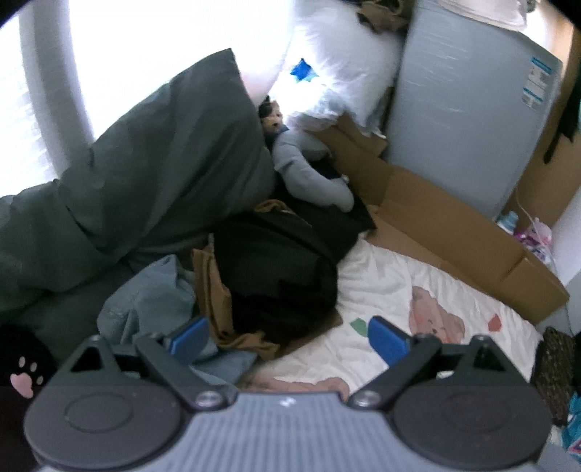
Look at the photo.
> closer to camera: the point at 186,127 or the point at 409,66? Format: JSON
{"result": "point at 186,127"}
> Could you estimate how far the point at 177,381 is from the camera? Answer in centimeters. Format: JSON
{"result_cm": 6.4}
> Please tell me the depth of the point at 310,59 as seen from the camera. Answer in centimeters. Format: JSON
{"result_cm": 61.0}
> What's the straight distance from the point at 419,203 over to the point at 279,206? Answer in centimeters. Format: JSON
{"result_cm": 44.3}
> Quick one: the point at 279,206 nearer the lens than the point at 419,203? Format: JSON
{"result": true}
